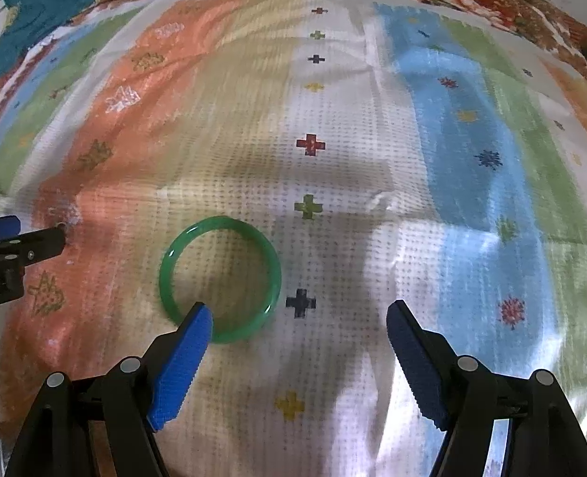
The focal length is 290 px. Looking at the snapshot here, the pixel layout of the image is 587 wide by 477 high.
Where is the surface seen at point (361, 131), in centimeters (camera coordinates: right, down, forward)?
(4.9, -7.8, 19.7)

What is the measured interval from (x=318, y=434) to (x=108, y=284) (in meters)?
0.155

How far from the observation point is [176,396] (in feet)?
0.252

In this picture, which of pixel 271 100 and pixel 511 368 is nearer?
pixel 511 368

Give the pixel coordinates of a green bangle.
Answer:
(220, 279)

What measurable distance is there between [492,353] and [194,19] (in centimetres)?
46.1

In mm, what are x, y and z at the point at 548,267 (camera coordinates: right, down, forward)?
(193, 23, 154)

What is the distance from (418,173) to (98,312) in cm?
23.5

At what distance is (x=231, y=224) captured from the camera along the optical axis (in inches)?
6.56

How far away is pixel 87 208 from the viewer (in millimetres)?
173

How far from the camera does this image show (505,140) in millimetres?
196

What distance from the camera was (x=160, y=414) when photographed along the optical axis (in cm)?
6.4

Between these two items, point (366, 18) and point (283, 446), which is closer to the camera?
point (283, 446)

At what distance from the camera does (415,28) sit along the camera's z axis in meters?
0.281

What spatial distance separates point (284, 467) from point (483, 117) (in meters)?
0.311

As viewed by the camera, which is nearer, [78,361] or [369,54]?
[78,361]

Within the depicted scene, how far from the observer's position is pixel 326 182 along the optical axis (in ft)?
0.575

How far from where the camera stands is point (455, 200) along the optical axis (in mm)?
172
